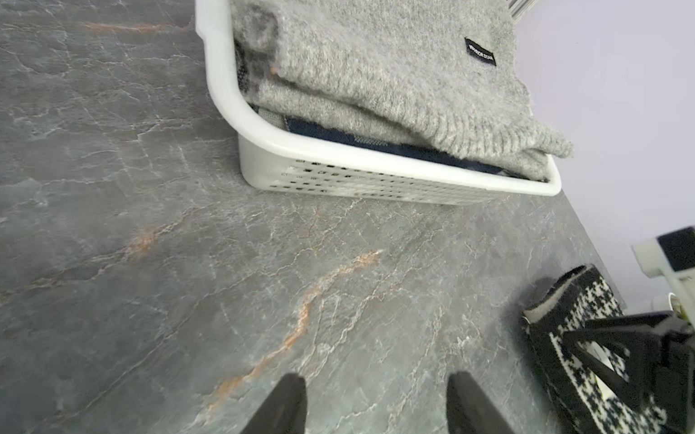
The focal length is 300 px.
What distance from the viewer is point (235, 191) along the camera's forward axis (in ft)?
0.807

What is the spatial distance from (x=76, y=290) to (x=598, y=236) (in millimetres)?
756

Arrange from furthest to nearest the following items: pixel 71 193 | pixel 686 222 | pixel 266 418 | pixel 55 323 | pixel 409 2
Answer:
pixel 686 222 → pixel 409 2 → pixel 71 193 → pixel 55 323 → pixel 266 418

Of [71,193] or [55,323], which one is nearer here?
[55,323]

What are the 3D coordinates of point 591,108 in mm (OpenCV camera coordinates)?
(481, -199, 561)

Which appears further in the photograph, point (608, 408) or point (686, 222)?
point (686, 222)

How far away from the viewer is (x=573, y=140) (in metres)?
0.589

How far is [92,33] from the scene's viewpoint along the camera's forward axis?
24.3 centimetres

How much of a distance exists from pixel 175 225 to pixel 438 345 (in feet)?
0.783

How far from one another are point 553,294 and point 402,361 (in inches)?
8.77

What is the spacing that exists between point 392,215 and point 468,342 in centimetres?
14.4

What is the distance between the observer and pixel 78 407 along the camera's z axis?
16.0cm

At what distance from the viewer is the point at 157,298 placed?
0.635 feet

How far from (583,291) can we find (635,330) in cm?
14.5

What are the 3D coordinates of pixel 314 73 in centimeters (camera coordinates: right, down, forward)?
(-1.6, -6.9, 15.7)

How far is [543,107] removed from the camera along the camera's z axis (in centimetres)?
62.8

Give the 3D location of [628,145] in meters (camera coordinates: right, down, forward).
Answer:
(0.518, -0.123, 0.521)

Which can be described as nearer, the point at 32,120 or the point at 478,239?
the point at 32,120

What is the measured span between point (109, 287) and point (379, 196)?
20.9 centimetres

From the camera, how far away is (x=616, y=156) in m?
0.537

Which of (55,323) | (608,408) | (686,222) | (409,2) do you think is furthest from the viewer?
(686,222)

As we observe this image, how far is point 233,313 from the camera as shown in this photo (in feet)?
0.688

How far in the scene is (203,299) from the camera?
0.672 feet
